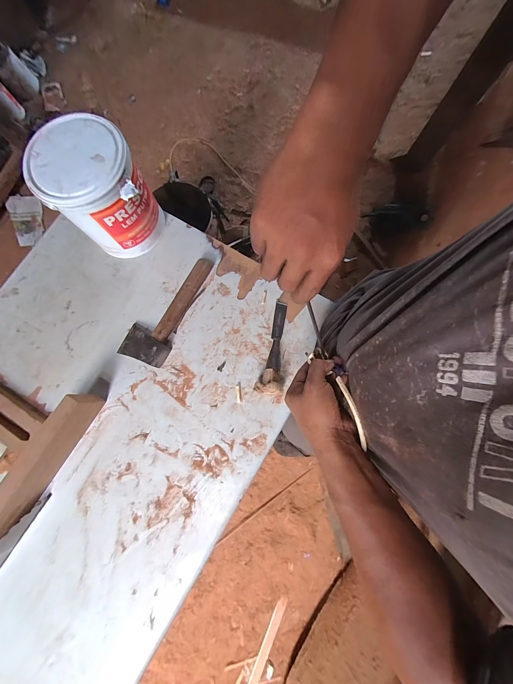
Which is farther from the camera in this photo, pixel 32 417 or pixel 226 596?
pixel 226 596

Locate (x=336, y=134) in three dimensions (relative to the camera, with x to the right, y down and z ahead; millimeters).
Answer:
(60, -154, 195)

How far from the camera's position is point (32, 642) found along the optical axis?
1.537 ft

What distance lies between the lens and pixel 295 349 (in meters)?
0.579

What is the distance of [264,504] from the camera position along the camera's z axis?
1.196m

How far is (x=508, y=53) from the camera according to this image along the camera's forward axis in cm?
84.9

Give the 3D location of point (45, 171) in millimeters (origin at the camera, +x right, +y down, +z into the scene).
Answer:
(-344, -278, 428)

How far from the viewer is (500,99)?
1038 mm

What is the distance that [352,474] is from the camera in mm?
301

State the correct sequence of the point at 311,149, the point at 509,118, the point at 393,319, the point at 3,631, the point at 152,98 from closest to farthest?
the point at 311,149, the point at 393,319, the point at 3,631, the point at 509,118, the point at 152,98

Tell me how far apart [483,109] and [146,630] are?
6.350 ft

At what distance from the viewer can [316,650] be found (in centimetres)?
93.3

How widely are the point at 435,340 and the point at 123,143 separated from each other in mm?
562

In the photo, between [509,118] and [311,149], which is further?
[509,118]

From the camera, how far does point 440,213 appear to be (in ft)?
3.821

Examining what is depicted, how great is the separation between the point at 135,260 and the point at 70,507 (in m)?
0.539

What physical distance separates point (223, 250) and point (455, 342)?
20.99 inches

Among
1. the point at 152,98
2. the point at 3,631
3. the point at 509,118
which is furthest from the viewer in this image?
the point at 152,98

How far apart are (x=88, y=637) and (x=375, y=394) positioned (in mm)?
662

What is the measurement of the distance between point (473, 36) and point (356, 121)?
1675 millimetres

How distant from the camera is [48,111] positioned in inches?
60.70

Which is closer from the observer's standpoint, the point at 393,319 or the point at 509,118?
the point at 393,319

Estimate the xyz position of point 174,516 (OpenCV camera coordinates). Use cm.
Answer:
(-16.1, 34.2, 51.5)
